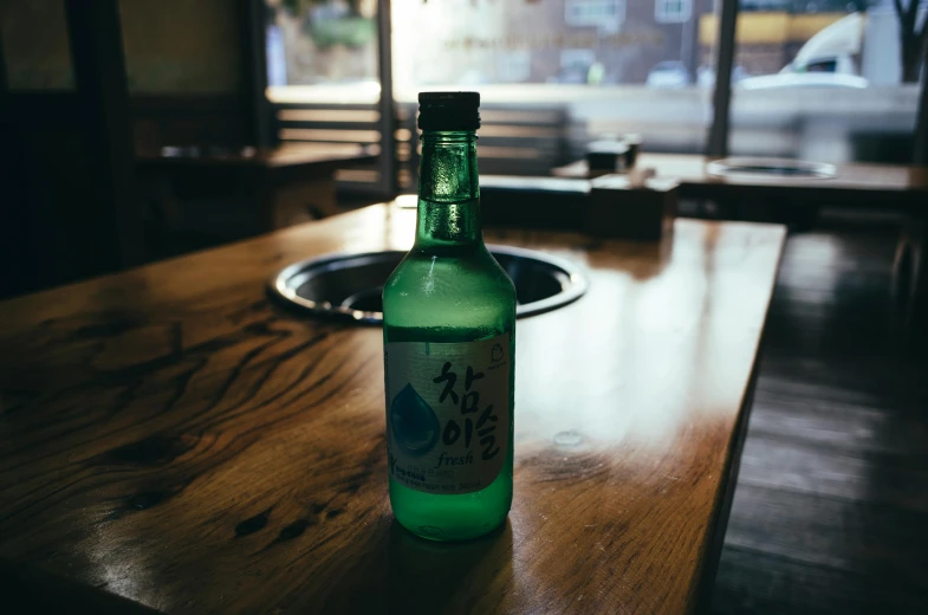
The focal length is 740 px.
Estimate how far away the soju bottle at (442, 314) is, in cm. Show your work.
Endpoints: (448, 91), (448, 539)
Real span ~ 30.4 cm
Apparent span = 539 - 91 = 448 px
Distance from the camera = focal length * real span / apparent span = 740 * 30.4 / 448 = 50.2 cm
